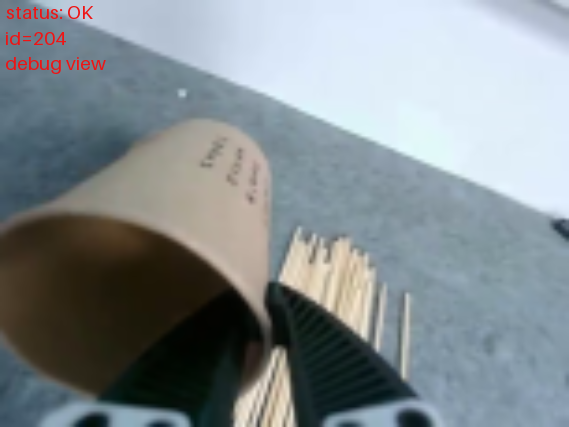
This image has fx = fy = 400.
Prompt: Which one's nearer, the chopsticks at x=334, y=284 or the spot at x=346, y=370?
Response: the spot at x=346, y=370

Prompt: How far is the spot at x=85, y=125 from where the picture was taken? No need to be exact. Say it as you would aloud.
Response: forty-one centimetres

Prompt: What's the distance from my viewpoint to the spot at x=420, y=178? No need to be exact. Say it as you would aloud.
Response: fifty centimetres

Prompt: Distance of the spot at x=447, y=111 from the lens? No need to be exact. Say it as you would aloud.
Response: forty-five centimetres

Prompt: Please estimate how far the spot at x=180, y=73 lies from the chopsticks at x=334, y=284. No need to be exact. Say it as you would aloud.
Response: thirty centimetres

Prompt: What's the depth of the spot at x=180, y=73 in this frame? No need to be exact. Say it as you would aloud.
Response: forty-seven centimetres

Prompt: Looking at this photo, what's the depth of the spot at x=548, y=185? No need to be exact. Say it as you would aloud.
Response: fifty-one centimetres

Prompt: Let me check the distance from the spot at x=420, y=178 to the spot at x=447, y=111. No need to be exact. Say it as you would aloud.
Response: nine centimetres

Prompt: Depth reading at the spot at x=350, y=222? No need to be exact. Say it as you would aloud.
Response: forty-five centimetres

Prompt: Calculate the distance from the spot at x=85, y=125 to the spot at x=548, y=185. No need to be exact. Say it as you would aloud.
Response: fifty-four centimetres

